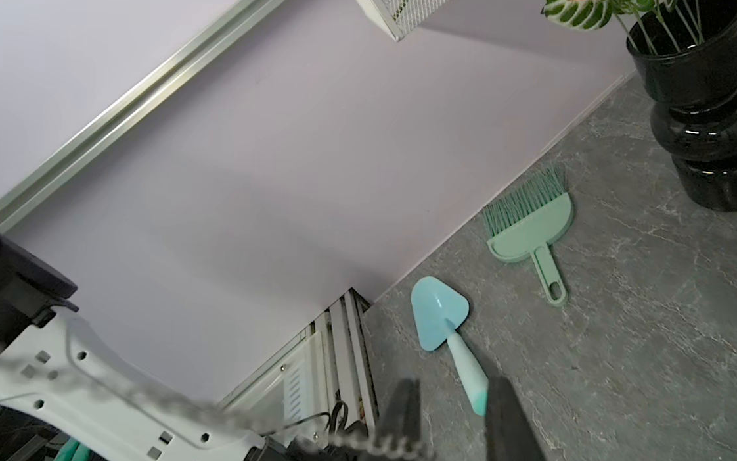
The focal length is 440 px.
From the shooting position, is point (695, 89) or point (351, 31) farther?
point (351, 31)

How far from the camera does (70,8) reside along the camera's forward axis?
1.599ft

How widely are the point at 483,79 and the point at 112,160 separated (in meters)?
0.468

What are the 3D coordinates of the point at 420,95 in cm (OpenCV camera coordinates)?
(7.2, -17.3, 58.1)

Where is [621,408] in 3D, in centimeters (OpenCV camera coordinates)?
(21.2, 13.7, 36.1)

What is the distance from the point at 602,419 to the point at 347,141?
16.23 inches

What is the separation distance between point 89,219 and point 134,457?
1.048ft

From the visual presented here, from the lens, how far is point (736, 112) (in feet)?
1.023

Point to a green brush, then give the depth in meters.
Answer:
(529, 231), 0.527 meters

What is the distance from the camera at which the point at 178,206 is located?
0.608m

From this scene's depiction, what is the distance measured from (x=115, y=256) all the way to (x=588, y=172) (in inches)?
23.81

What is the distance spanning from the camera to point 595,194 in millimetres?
496

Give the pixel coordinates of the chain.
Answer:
[393, 448]

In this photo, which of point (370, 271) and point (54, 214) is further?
point (370, 271)

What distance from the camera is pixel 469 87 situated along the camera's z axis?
1.915 feet

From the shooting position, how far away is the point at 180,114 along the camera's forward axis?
554mm

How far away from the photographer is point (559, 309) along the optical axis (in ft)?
1.478

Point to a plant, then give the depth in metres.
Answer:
[707,115], 0.319 metres

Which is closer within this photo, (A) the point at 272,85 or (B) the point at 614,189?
(B) the point at 614,189

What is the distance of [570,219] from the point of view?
0.497 meters
